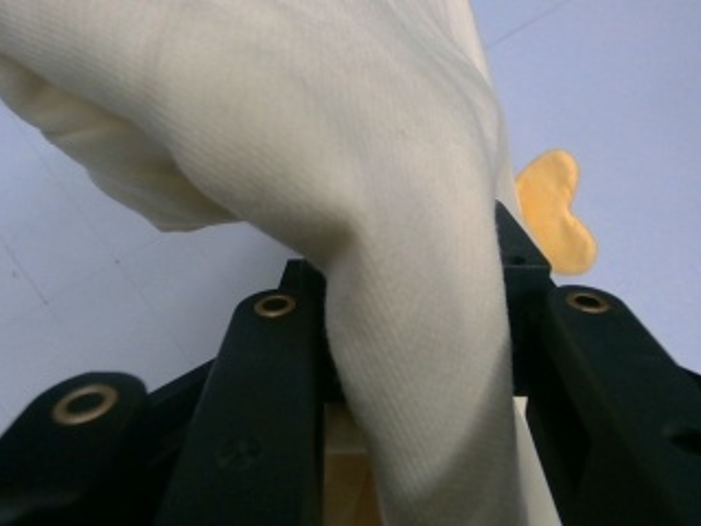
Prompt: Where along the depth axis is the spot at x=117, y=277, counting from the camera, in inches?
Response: Roughly 7.9 inches

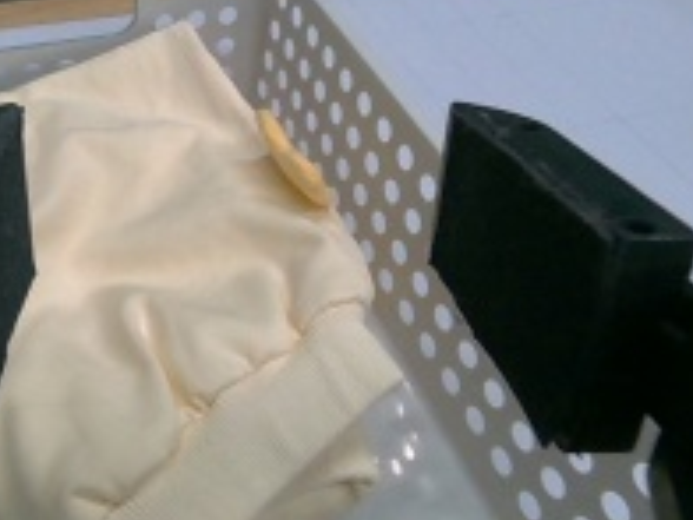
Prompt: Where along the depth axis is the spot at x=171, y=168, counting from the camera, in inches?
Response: Roughly 10.9 inches

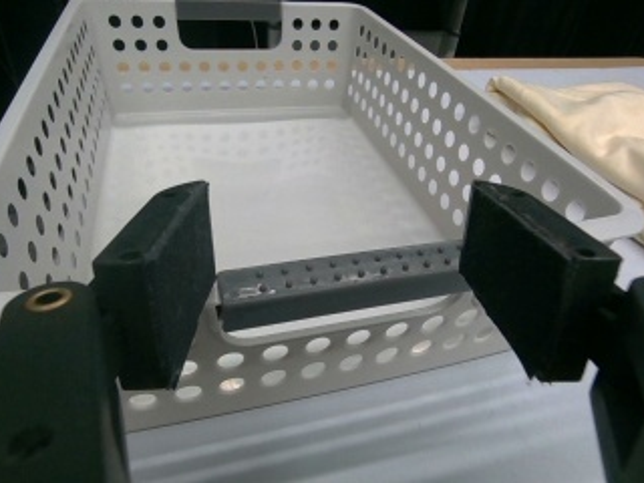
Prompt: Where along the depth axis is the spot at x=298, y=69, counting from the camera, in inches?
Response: Roughly 14.0 inches

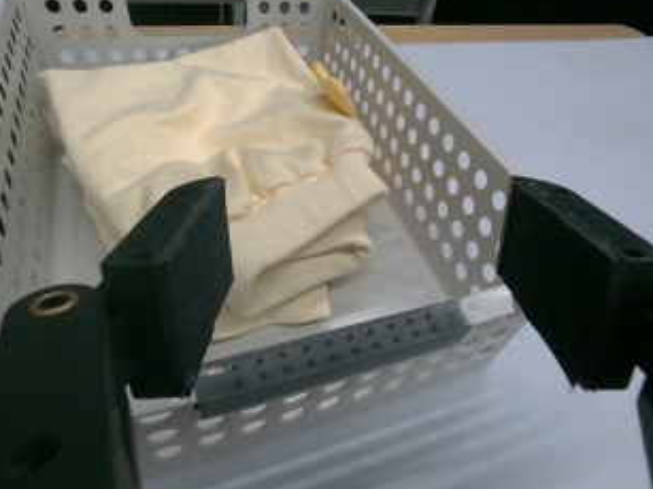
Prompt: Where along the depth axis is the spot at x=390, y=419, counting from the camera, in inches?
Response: Roughly 7.8 inches

